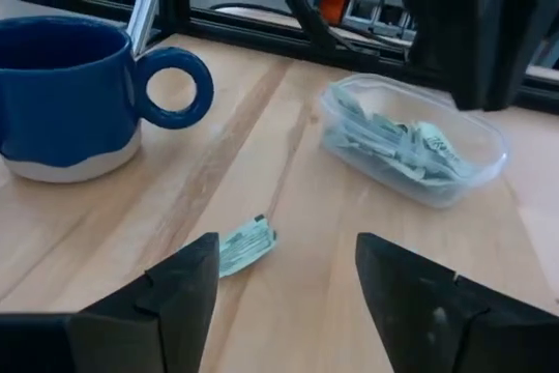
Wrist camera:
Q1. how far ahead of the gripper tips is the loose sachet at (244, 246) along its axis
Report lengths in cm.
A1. The forward offset of the loose sachet at (244, 246) from the gripper's fingertips along the gripper's axis is 8.6 cm.

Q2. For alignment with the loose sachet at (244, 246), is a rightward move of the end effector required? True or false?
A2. False

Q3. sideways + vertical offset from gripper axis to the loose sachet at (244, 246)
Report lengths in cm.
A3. To center the loose sachet at (244, 246) on the tool axis, the gripper moves 1.7 cm left and 5.1 cm down.

